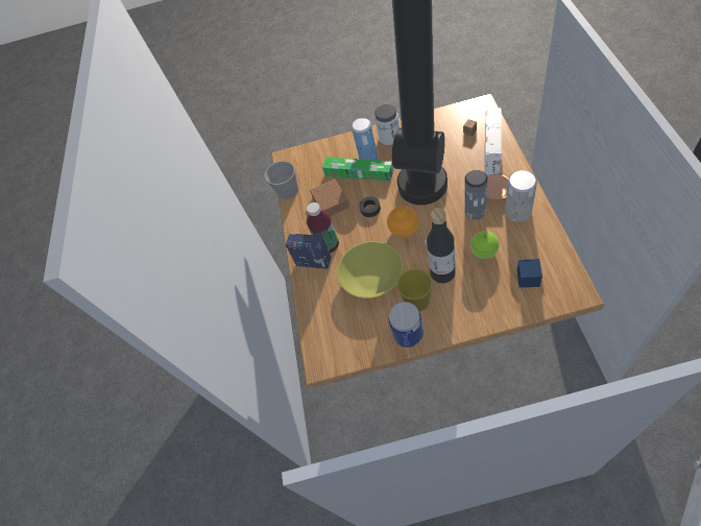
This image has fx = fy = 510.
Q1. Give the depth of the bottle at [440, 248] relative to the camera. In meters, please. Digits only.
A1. 1.08

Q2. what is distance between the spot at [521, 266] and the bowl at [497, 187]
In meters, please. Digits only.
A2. 0.28

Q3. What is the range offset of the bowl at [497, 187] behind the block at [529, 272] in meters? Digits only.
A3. 0.20

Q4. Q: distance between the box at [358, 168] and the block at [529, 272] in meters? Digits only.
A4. 0.54

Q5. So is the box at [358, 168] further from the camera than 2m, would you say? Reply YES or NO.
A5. NO

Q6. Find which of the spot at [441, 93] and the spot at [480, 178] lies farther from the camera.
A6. spot at [441, 93]

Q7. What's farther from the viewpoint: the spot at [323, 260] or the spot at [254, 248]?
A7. spot at [254, 248]

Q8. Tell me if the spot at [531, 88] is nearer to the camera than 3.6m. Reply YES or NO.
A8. YES

